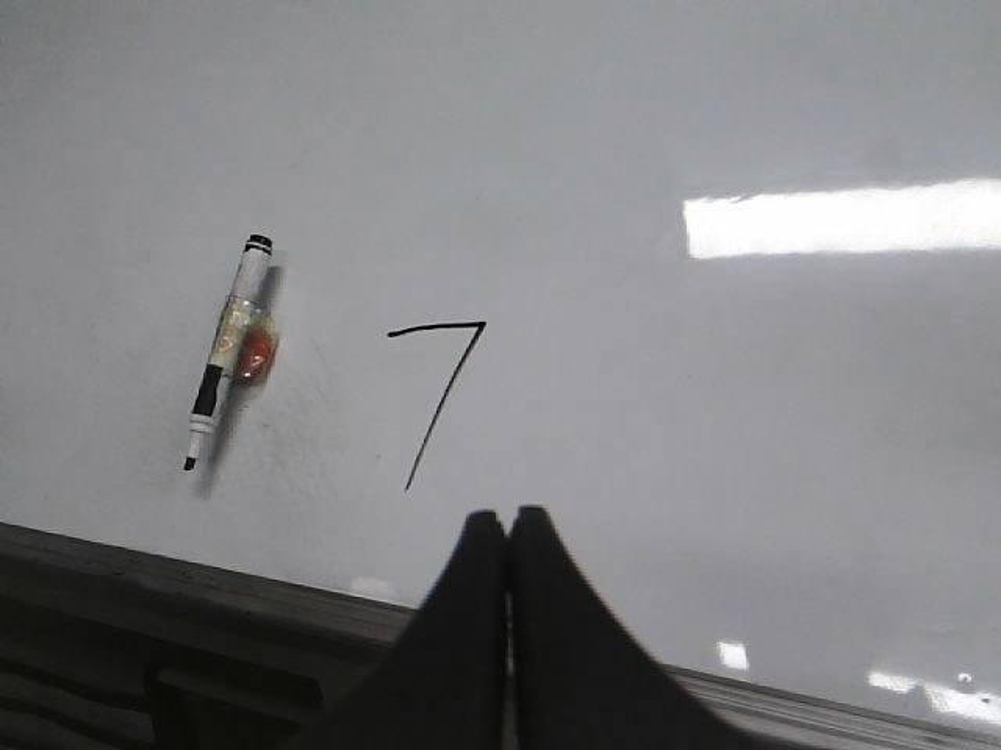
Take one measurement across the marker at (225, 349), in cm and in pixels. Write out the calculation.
Real size ≈ 13.6 cm
Edge pixels: (186, 469), (263, 237)
Size in pixels = √((263 - 186)² + (469 - 237)²) = 244 px
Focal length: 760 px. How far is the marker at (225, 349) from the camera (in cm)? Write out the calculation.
Distance = focal length × real size / size in pixels = 760 × 13.6 / 244 = 42.4 cm
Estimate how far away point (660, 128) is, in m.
0.394
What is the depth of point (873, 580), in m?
0.294
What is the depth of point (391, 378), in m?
0.407
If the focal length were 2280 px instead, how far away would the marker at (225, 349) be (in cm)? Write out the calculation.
Distance = focal length × real size / size in pixels = 2280 × 13.6 / 244 = 127.1 cm
